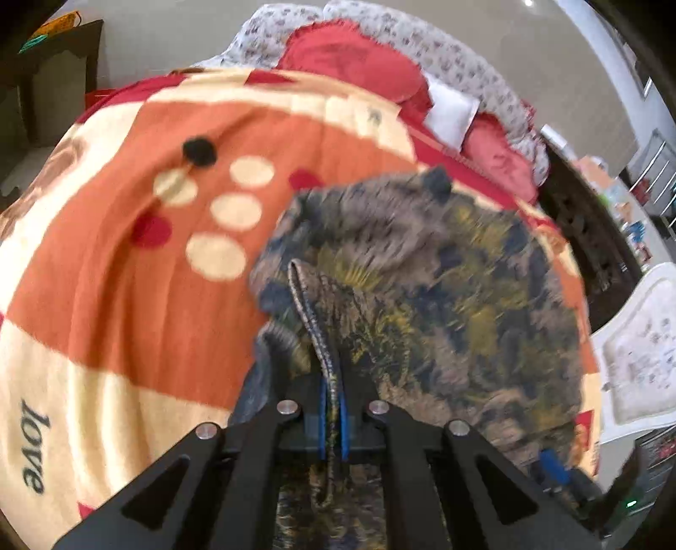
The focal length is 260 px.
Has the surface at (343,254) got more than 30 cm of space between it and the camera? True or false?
false
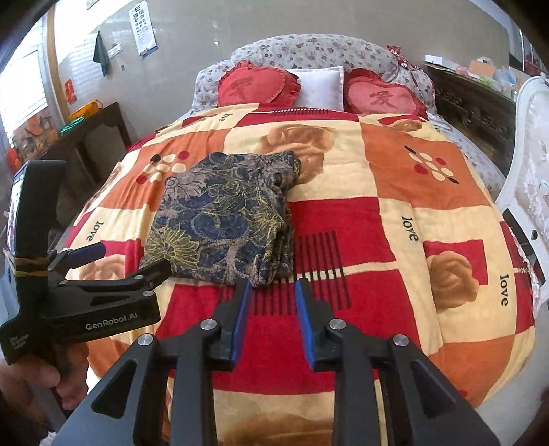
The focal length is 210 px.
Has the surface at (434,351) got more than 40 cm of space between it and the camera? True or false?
false
